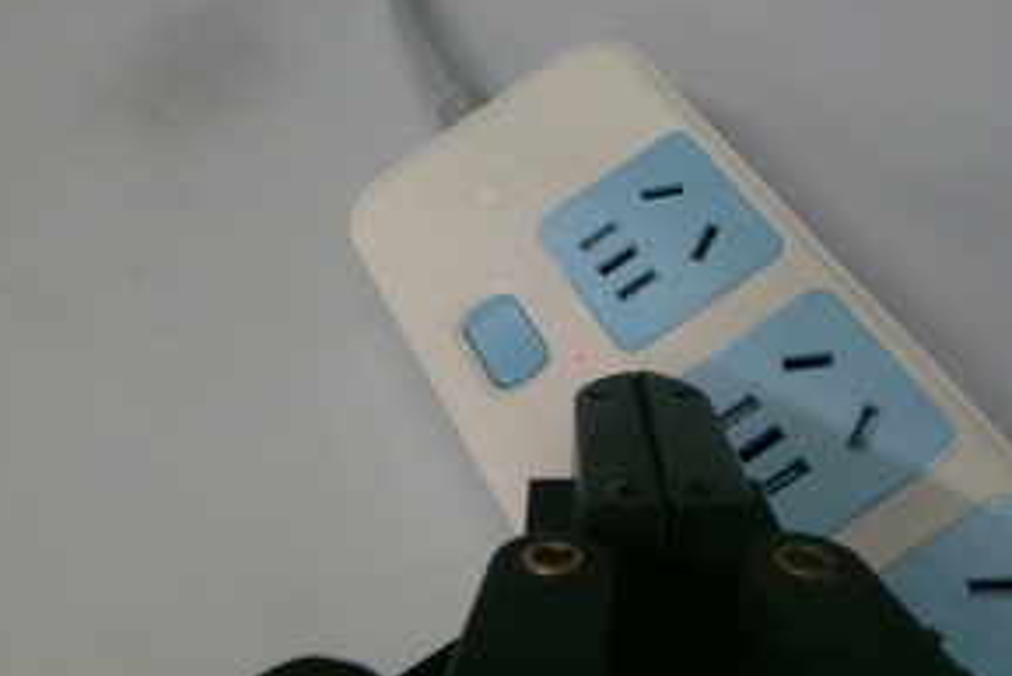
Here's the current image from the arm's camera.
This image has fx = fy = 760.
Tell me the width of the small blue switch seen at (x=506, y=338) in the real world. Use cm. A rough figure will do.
The small blue switch seen at (x=506, y=338): about 1 cm.
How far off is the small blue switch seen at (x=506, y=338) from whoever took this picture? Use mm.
About 138 mm from the camera.
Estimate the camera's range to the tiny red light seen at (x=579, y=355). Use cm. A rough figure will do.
It's roughly 13 cm from the lens.
